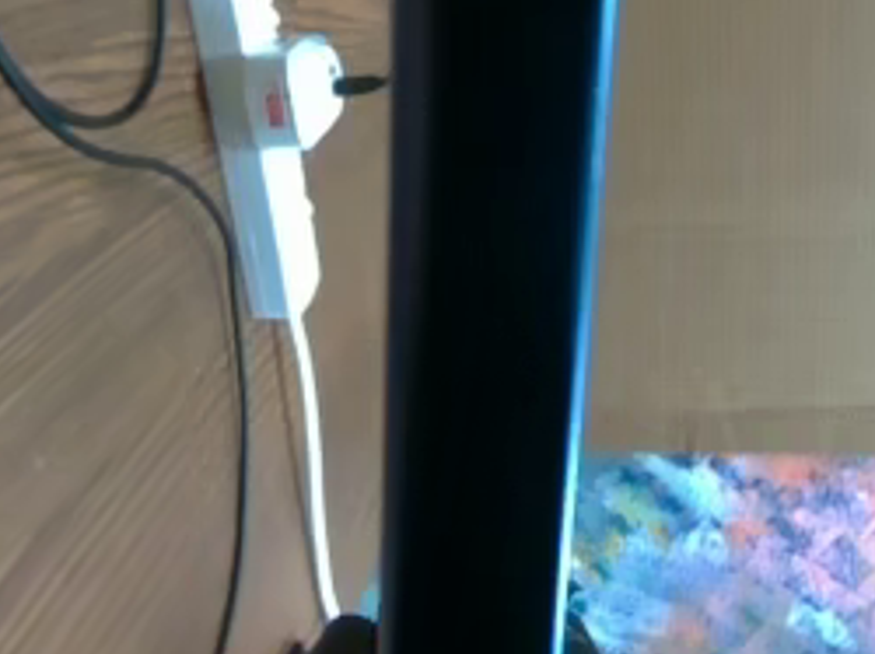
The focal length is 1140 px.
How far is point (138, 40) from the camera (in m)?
0.502
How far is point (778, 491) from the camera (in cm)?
103.9
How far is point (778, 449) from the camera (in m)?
1.013
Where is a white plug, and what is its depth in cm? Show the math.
Position in the image: (274, 99)
Endpoints: (214, 132), (341, 108)
Size in pixels = sqrt((341 - 214)^2 + (132 - 108)^2) = 129 px
Physical size: about 6.6 cm
Distance = focal length * physical size / size in pixels = 1140 * 6.6 / 129 = 58.3 cm
